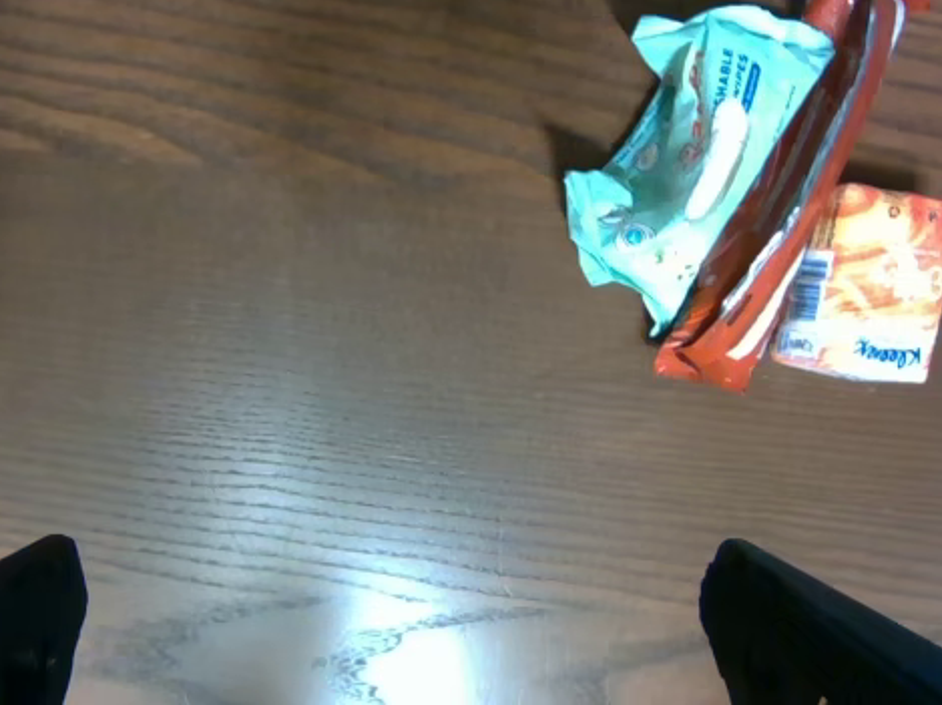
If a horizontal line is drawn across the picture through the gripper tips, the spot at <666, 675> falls below it.
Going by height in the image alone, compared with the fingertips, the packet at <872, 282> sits higher.
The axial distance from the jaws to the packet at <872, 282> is 6.5 inches.
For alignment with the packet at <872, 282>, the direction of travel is right.
